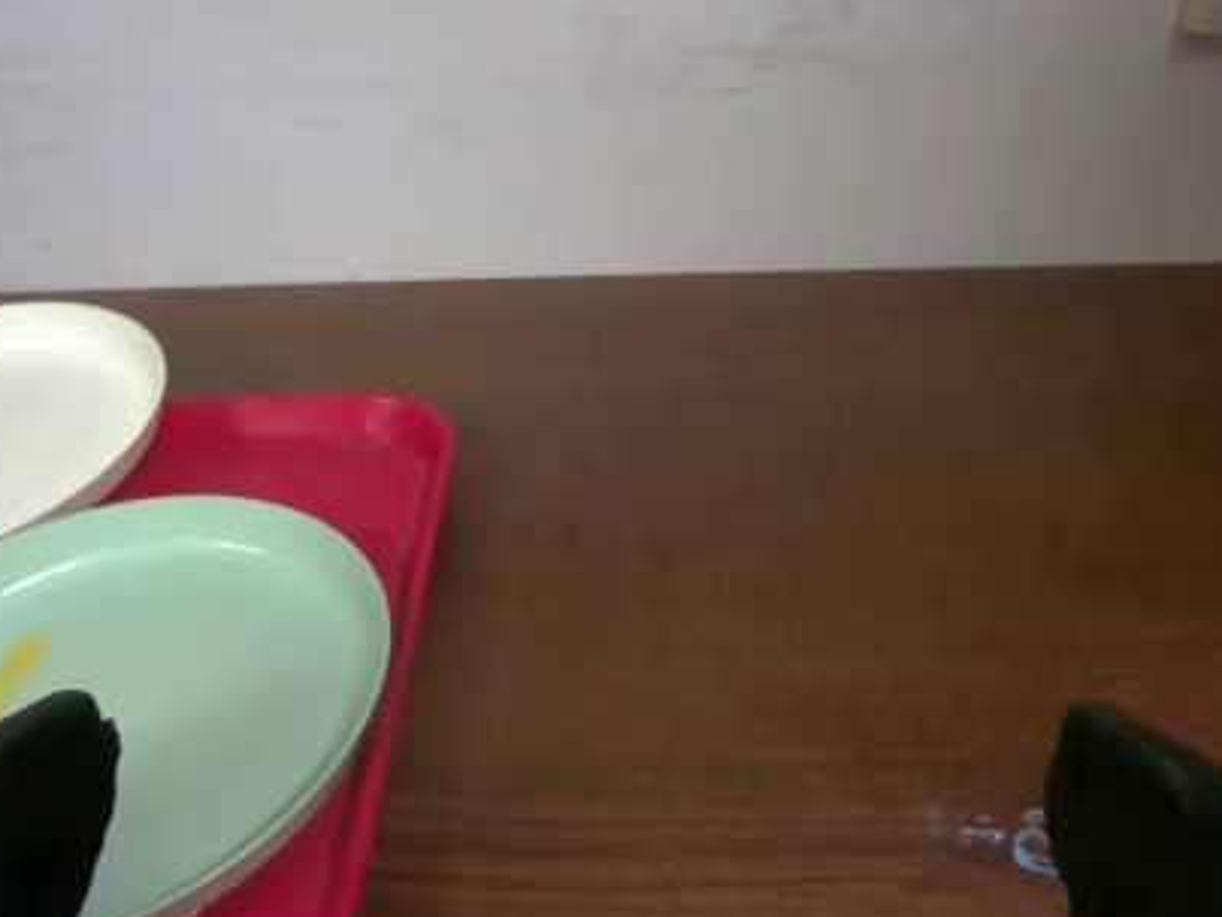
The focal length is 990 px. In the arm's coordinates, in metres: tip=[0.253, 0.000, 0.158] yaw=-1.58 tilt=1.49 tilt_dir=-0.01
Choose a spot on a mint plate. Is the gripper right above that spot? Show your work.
Mint plate: at (192, 658)
Spot straight below the gripper: below the image
Error right in the image: about -0.140 m
Error up in the image: about 0.182 m
Image right, in the arm's axes = (cos(yaw), sin(yaw)) = (cos(-1.58), sin(-1.58)) = (-0.009, -1.000)
Image up, in the arm's axes = (-sin(yaw), cos(yaw)) = (1.000, -0.009)
Move = error right * image right + error up * image up = -0.140 * (-0.009, -1.000) + 0.182 * (1.000, -0.009) = (0.183, 0.138) m
Target = tip + move = (0.253, 0.000) + (0.183, 0.138) = (0.436, 0.138) m
Distance to move = sqrt(0.183^2 + 0.138^2) = 0.229 m
Lined up (within 0.02 m)? 0.229 >= 0.02, so no
